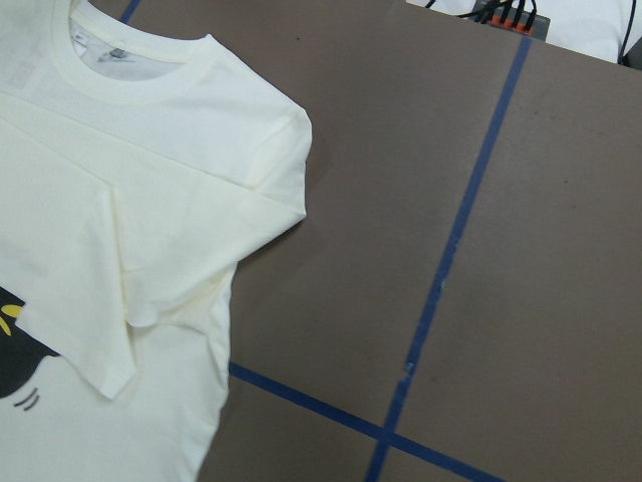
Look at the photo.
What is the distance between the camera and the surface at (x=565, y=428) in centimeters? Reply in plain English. Approximately 36.7 centimeters.
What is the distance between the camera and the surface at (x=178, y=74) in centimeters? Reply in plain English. Approximately 47.2 centimeters.
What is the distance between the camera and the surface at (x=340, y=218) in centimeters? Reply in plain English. Approximately 42.5 centimeters.
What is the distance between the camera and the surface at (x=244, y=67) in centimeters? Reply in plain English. Approximately 46.9 centimeters.
